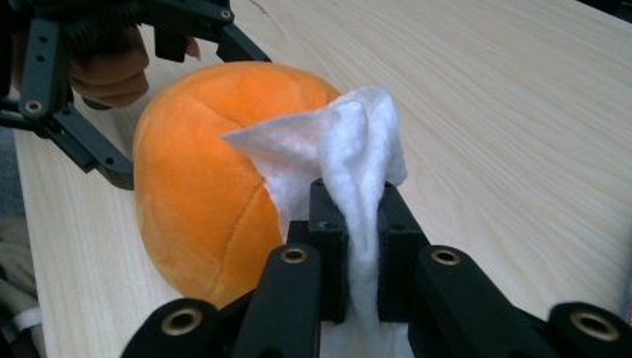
Q: Does the white tissue at (352, 159) lie beyond 17 centimetres of the camera?
A: No.
Q: Is the spot at (396, 95) less than 10 centimetres away from where the picture was taken?
A: No.
Q: Relative to the camera, is the spot at (389, 273) farther off than the spot at (81, 128)?
A: No.
